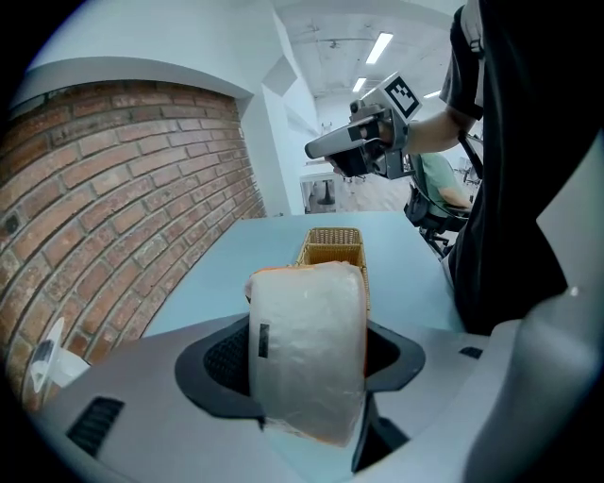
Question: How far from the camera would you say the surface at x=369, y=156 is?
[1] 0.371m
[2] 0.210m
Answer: 2

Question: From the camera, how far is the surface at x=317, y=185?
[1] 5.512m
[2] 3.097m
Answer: 2

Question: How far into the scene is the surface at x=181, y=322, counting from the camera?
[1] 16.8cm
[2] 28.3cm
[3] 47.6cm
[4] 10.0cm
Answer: 2

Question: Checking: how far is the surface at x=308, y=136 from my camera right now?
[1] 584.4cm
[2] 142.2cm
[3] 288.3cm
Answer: 3

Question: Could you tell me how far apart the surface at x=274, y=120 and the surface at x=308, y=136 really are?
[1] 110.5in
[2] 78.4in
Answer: 1

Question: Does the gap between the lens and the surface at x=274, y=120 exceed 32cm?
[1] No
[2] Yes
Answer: 2

